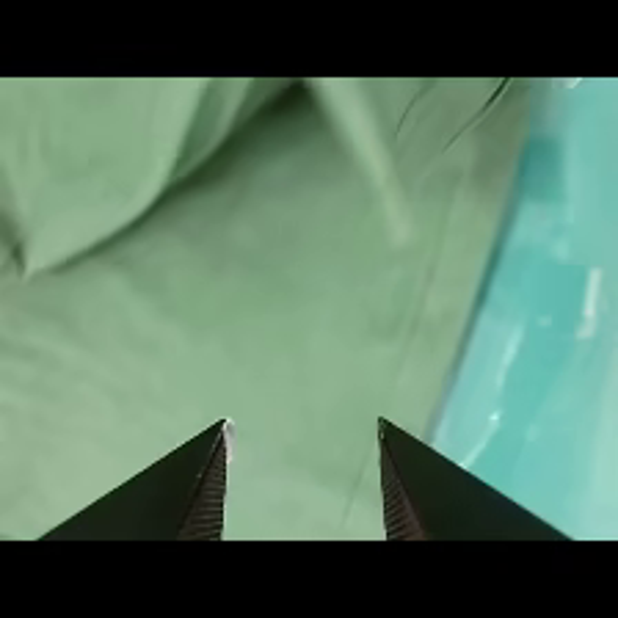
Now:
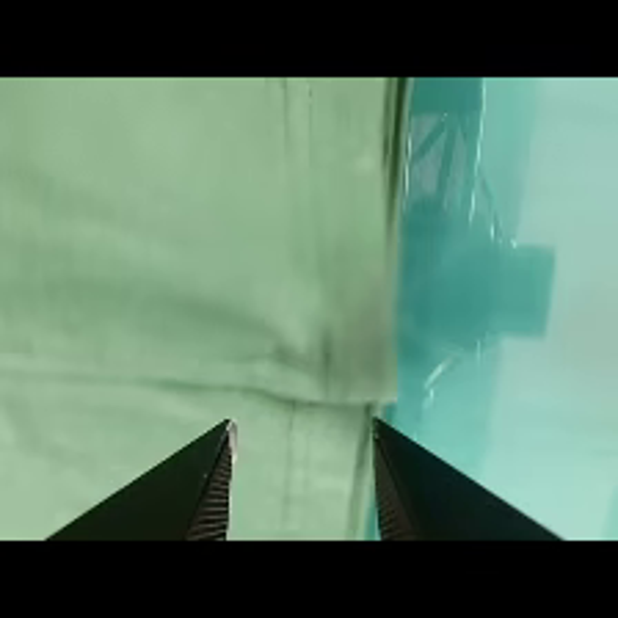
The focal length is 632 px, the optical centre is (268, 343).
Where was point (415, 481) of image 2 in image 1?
on the gripper
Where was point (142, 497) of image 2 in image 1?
on the gripper
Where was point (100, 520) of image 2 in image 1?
on the gripper
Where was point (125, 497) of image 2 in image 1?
on the gripper
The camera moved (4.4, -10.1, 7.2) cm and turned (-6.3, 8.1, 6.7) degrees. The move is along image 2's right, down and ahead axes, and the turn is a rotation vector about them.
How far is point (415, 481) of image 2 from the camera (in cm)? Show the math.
Match in image 1: it moves with the camera, so can't triangulate
Estimated depth ≈ 12.6 cm
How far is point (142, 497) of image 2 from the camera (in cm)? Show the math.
Match in image 1: it moves with the camera, so can't triangulate
Estimated depth ≈ 12.0 cm
